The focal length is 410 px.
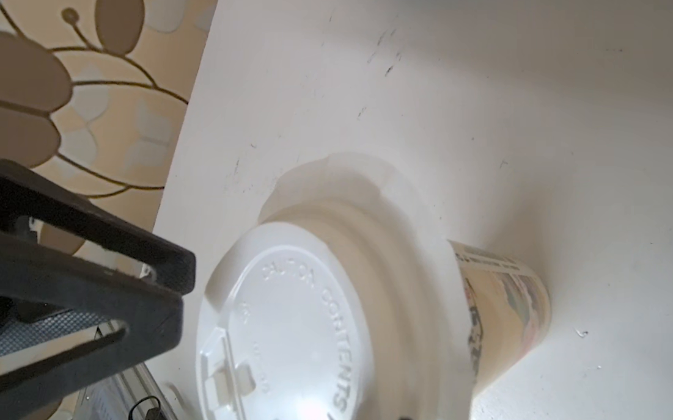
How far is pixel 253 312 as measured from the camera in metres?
0.127

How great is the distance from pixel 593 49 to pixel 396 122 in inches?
5.54

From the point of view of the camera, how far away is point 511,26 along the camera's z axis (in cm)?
27.8

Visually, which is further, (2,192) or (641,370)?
(641,370)

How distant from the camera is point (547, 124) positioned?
0.839ft

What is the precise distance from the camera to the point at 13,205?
0.446 ft

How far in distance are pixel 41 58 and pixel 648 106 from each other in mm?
611

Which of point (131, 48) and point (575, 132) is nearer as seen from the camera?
point (575, 132)

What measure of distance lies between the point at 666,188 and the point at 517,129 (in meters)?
0.088

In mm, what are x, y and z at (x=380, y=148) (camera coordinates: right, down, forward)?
(38, -48, 340)

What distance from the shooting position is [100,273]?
0.116 metres

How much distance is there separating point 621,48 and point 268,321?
247mm

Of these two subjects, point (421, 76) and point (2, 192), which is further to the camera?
point (421, 76)

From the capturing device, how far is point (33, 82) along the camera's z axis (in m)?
0.512

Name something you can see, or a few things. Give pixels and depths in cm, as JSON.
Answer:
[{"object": "lid", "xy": [294, 336], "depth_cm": 11.6}]

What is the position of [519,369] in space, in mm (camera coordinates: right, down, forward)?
(114, 92, 251)

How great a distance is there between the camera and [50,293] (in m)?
0.110

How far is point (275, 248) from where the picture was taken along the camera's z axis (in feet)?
0.396
